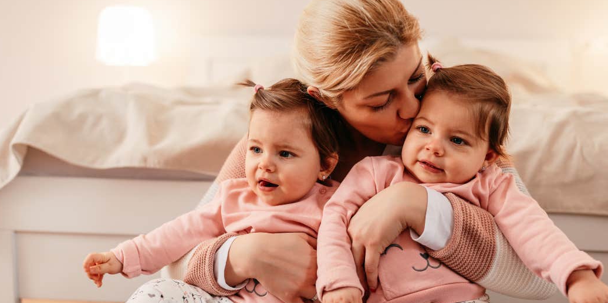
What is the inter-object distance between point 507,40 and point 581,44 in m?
0.42

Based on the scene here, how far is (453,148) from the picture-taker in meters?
0.90

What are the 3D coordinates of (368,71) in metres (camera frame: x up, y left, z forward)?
(0.12, -0.10, 0.86)

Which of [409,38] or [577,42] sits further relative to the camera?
[577,42]

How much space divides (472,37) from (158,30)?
1903 millimetres

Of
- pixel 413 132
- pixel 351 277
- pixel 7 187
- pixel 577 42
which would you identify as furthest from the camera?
pixel 577 42

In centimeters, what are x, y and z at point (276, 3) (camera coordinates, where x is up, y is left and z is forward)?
(89, 17, 345)

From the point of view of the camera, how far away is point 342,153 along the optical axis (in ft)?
3.49

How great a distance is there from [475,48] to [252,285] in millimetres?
2371

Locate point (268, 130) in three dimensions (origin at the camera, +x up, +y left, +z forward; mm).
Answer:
(34, 57, 925)

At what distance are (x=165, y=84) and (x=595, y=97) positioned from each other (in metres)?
2.42

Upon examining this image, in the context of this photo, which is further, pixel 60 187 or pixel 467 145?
pixel 60 187

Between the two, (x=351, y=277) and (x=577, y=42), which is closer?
(x=351, y=277)

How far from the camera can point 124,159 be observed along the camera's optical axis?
4.52 ft

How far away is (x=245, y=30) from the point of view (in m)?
3.50

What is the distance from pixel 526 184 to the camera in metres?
1.33

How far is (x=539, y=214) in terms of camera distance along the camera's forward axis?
2.81 ft

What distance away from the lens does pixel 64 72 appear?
3.54 meters

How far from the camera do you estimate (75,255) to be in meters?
1.45

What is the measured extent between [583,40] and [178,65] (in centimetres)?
245

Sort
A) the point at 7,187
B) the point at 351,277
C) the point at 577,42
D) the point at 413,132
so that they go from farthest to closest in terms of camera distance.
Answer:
the point at 577,42 > the point at 7,187 > the point at 413,132 > the point at 351,277

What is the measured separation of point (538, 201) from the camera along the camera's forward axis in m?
1.33

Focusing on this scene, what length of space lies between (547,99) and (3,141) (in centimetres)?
178
